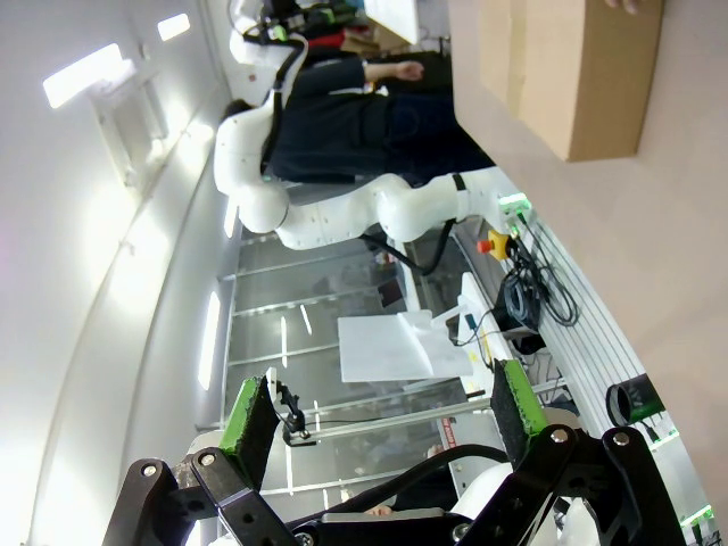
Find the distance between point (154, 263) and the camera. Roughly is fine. About 127 in.
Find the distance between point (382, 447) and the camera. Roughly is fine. About 132 in.
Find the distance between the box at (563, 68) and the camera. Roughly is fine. About 14 in.
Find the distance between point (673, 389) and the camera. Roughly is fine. About 15 in.
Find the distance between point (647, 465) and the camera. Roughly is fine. About 3 in.
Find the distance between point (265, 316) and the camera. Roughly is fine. About 182 in.
